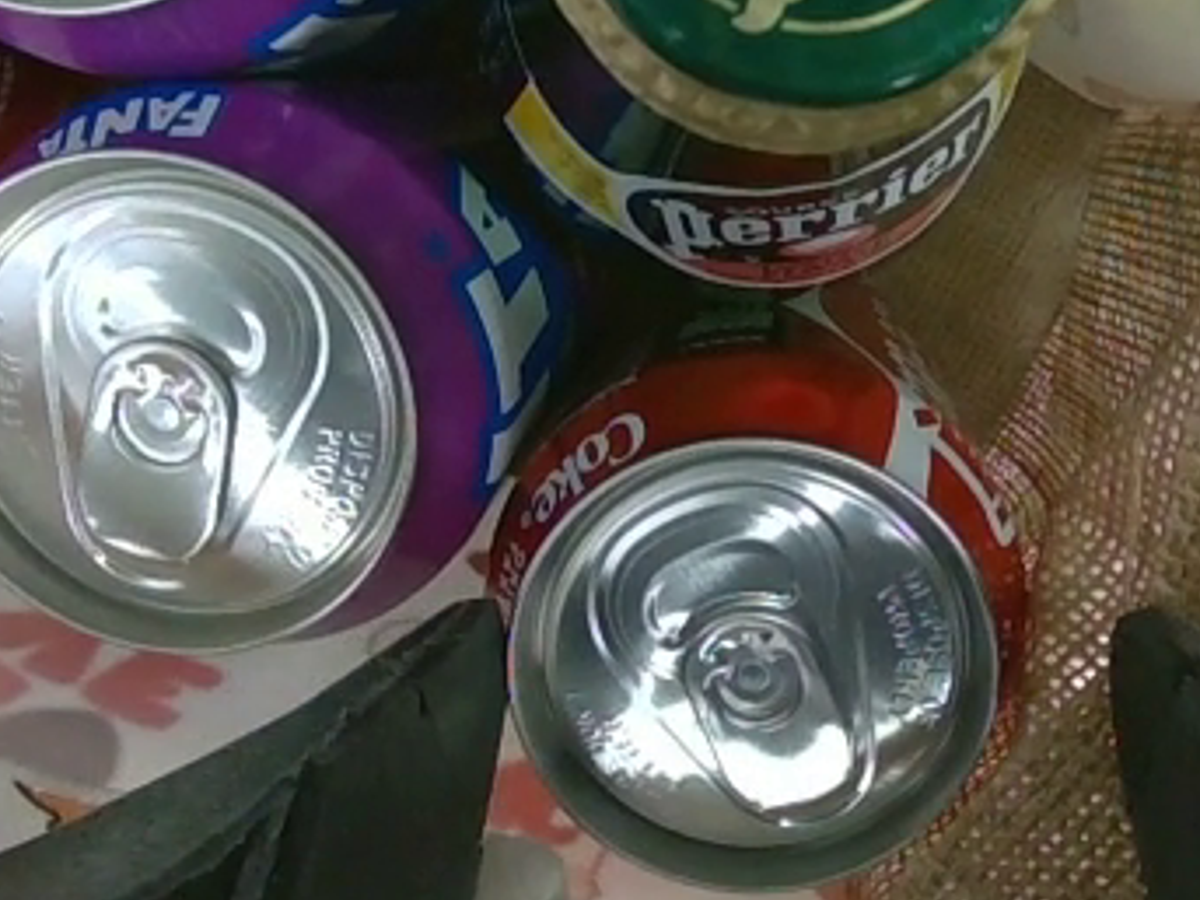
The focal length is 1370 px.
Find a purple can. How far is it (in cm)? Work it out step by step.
Pixel: (239, 344)
Opposite edges: (53, 609), (389, 118)
Size in pixels = sqrt((389 - 53)^2 + (609 - 118)^2) = 595 px
Actual size ≈ 6.2 cm
Depth = focal length * actual size / size in pixels = 1370 * 6.2 / 595 = 14.3 cm
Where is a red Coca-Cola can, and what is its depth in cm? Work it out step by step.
Pixel: (760, 572)
Opposite edges: (618, 384), (902, 846)
Size in pixels = sqrt((902 - 618)^2 + (846 - 384)^2) = 542 px
Actual size ≈ 6.0 cm
Depth = focal length * actual size / size in pixels = 1370 * 6.0 / 542 = 15.2 cm
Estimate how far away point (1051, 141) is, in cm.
23.1
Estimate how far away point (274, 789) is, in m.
0.094
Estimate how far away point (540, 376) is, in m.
0.155
